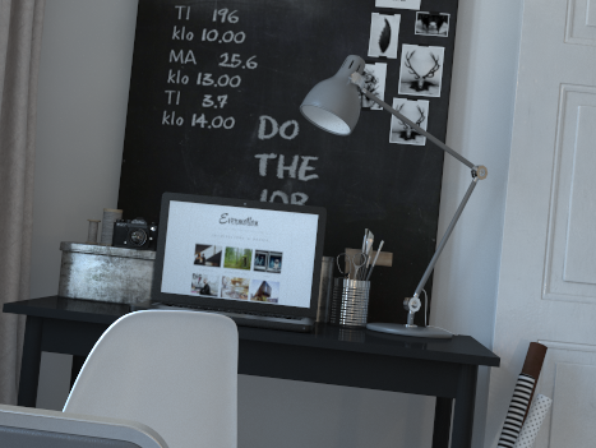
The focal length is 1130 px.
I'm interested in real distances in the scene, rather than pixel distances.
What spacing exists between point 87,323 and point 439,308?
1144mm

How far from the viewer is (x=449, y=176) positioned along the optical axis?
11.1 feet

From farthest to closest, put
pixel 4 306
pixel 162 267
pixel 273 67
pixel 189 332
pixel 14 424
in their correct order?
1. pixel 273 67
2. pixel 162 267
3. pixel 4 306
4. pixel 189 332
5. pixel 14 424

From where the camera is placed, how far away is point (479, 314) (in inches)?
133

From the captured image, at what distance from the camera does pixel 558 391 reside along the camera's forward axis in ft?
10.5

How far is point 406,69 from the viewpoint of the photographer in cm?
334

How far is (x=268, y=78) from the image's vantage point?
11.0ft

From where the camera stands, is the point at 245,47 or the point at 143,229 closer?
the point at 143,229

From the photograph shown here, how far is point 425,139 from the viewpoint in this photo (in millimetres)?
3329

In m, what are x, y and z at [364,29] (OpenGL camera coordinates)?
(0.19, 0.57, -3.35)

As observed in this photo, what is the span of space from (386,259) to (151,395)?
4.00 feet

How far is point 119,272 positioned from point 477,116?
1158 millimetres

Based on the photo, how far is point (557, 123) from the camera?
10.6 feet

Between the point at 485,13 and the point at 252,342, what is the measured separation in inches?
52.3

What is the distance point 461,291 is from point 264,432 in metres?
0.72

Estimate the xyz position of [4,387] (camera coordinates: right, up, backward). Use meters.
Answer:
(-0.81, -0.45, -3.09)

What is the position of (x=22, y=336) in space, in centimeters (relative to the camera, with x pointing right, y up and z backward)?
(-81, -33, -328)

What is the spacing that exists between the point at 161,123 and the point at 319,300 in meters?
0.73

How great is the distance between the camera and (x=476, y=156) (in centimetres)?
338

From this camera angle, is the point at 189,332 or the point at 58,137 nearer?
the point at 189,332

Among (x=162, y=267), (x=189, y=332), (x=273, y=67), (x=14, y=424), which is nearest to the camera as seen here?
(x=14, y=424)

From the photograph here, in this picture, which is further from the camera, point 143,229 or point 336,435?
point 336,435

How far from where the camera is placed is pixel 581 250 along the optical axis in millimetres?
3217
